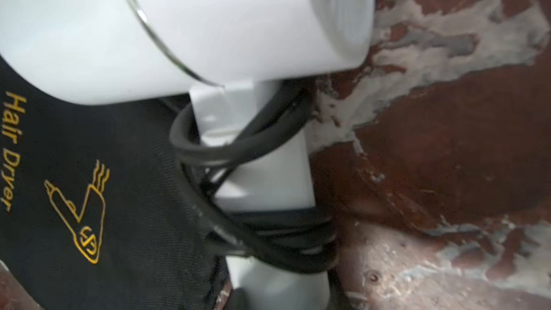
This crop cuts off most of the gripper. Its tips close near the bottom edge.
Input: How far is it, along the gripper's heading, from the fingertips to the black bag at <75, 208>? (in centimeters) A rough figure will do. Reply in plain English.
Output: About 10 cm, forward only.
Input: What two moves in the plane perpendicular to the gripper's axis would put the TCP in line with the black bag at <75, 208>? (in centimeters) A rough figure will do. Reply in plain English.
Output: Go 14 cm to the left and 5 cm down.
